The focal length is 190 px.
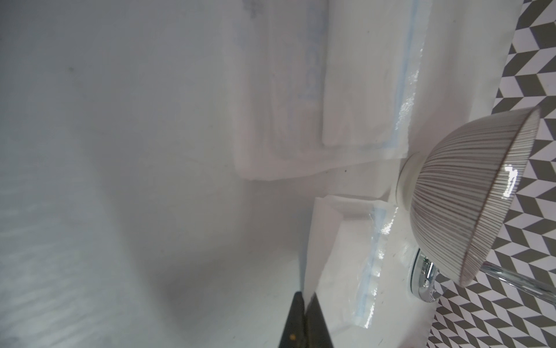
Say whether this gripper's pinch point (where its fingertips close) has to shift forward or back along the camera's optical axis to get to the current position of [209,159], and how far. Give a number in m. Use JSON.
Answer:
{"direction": "back", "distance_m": 0.020}

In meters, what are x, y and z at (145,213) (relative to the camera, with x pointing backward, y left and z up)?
(-0.067, 0.051, -0.009)

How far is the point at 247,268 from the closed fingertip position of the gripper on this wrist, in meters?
0.03

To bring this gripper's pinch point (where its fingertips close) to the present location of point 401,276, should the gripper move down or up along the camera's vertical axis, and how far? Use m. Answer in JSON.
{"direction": "down", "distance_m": 0.064}

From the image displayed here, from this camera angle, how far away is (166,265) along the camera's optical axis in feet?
0.25

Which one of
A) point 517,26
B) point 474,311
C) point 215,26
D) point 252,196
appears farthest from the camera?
point 474,311

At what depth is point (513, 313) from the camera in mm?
343

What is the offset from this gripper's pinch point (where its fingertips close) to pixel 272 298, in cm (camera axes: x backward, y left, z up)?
(-2.8, 1.3, -1.7)

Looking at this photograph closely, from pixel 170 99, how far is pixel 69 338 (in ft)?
0.26

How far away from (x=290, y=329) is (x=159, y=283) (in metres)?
0.05

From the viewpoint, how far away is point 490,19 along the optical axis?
20.8 cm

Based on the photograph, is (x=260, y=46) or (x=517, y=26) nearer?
(x=260, y=46)

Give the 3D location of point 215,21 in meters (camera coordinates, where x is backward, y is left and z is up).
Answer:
(-0.066, 0.026, 0.052)

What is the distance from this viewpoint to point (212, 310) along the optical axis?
9.9 centimetres

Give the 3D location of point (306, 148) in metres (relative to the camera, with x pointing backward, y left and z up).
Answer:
(-0.097, -0.007, 0.017)

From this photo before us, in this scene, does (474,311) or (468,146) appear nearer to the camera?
(468,146)

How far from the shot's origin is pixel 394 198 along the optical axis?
0.18 m

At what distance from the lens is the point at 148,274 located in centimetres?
7.3

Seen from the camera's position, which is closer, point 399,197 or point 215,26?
point 215,26

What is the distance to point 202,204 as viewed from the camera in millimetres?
78

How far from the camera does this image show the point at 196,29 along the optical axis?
0.06 m

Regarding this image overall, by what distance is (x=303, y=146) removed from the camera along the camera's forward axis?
0.10m

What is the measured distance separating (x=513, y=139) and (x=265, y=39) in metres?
0.13

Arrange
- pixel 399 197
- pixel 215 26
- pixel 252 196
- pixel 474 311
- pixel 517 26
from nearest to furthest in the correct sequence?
pixel 215 26
pixel 252 196
pixel 399 197
pixel 517 26
pixel 474 311

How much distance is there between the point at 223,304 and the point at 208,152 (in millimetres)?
76

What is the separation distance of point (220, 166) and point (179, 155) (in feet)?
0.05

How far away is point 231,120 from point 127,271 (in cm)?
6.3
